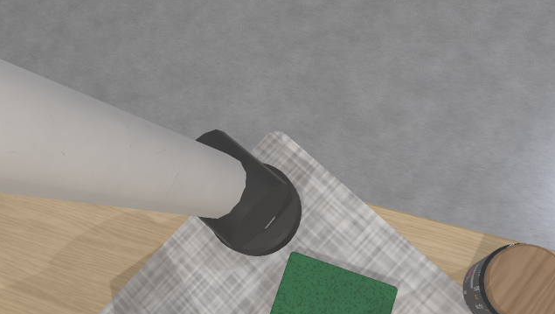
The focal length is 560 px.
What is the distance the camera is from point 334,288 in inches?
21.25

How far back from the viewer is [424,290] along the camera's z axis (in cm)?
54.9

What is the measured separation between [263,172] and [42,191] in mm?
236

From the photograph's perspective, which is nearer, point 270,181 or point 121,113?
point 121,113

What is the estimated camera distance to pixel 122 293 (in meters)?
0.608

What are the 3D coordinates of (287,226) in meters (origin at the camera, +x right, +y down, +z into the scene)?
(0.010, 0.069, 0.557)

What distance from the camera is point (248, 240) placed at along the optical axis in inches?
19.48

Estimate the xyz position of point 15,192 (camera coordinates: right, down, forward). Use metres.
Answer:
(-0.114, 0.016, 0.242)

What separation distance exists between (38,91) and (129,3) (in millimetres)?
1585

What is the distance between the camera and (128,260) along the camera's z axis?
2.030 feet

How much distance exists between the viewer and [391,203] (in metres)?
1.392

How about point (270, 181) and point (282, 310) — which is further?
point (282, 310)

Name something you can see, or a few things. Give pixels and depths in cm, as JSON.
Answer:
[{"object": "sponge", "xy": [334, 305], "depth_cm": 53.5}, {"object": "jar", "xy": [518, 287], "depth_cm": 40.9}]

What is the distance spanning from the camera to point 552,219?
51.57 inches

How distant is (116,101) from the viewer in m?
1.626

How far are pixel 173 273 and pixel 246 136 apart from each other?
930 mm

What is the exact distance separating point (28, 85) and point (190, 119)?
1.348 m
